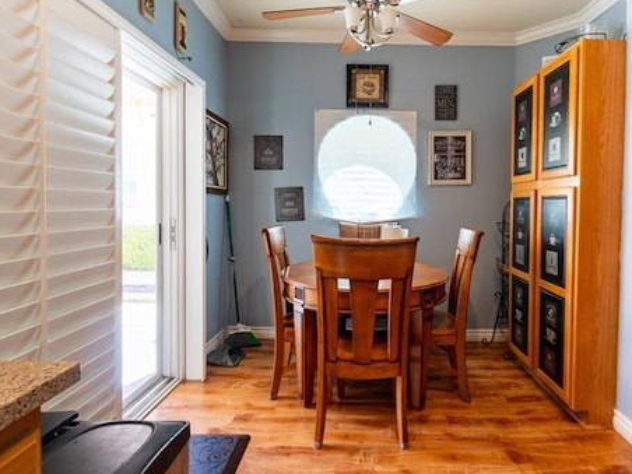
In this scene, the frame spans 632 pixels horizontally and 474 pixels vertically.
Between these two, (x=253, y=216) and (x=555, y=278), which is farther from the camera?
(x=253, y=216)

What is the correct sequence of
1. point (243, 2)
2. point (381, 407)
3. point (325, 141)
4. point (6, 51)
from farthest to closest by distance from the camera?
point (325, 141) > point (243, 2) > point (381, 407) > point (6, 51)

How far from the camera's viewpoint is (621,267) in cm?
182

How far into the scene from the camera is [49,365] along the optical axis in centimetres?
82

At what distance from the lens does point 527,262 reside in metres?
2.45

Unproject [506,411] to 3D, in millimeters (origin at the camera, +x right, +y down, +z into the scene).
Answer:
(1079, 981, 2141)

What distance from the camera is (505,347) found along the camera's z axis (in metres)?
3.10

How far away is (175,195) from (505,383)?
247cm

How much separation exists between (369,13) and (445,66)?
4.70 feet

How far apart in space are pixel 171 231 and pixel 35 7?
1537 mm

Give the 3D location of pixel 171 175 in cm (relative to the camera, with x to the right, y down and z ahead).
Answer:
(-91, -41, 267)

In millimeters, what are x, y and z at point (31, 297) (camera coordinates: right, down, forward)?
(-894, 186, 1404)

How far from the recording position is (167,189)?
2.69 metres

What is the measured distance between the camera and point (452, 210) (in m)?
3.24

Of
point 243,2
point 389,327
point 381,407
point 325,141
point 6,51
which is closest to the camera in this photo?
point 6,51

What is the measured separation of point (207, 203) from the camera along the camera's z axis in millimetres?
2933

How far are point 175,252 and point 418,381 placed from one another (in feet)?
5.65

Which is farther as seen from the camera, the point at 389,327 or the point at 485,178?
the point at 485,178

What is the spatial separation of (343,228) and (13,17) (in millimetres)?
2312

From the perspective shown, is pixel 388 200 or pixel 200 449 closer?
pixel 200 449

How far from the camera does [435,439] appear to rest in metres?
1.93

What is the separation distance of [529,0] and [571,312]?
2.14 meters

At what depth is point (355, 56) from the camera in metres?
3.22
